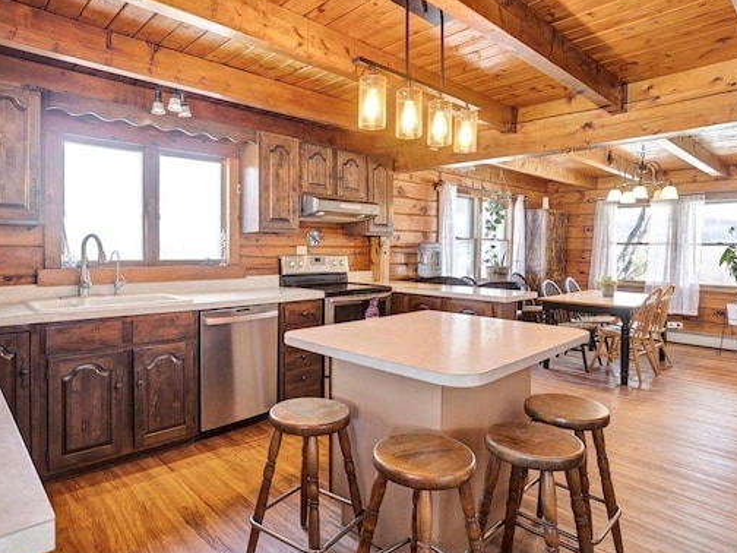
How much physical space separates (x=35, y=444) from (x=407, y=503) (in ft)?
6.43

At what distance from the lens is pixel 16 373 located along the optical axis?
7.56ft

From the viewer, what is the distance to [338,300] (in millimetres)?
3805

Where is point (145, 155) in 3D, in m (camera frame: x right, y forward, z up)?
(-1.61, 3.33, 0.87)

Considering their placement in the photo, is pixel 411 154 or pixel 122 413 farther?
pixel 411 154

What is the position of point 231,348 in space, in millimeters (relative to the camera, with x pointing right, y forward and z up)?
(-919, 3129, -484)

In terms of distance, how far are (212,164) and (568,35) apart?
104 inches

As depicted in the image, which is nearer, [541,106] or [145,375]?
[145,375]

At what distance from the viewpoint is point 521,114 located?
3.86 m

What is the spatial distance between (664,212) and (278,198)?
5793mm

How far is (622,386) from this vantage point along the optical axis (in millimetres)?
4495

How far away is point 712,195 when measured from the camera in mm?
6509

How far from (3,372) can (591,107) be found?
3979 mm

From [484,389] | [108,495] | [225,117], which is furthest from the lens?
[225,117]

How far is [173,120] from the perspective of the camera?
3.22 metres

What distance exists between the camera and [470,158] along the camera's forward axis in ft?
13.8

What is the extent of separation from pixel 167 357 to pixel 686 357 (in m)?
5.83

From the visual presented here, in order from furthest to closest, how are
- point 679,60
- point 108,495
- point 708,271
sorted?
point 708,271 > point 679,60 > point 108,495

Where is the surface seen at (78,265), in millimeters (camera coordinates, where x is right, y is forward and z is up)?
(-1911, 3022, 73)

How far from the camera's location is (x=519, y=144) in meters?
3.87

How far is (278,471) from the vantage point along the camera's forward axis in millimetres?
2638

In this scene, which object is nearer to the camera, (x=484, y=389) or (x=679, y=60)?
(x=484, y=389)

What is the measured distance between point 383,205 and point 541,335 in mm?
2693
